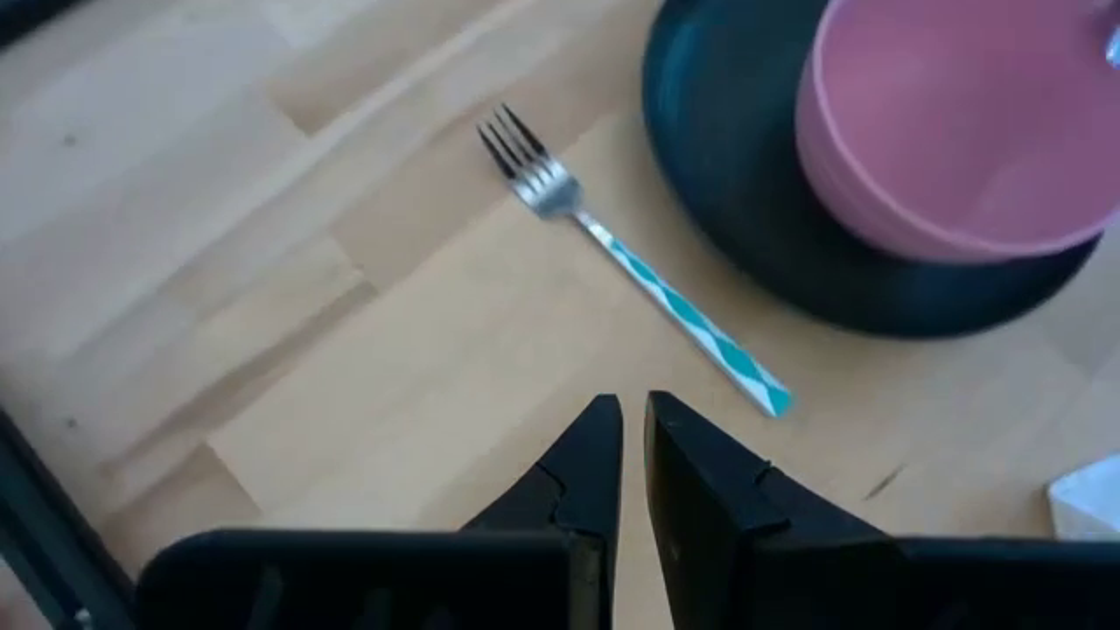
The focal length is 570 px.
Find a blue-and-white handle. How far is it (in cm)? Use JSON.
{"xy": [760, 385], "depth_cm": 28.1}
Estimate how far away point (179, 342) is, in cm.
27.5
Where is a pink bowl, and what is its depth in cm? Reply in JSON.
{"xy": [958, 98], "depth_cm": 29.9}
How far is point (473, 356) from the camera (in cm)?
28.2
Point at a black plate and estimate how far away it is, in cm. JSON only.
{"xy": [728, 44], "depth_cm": 31.8}
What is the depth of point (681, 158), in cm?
29.9
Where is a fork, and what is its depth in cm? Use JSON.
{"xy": [546, 186], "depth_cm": 30.2}
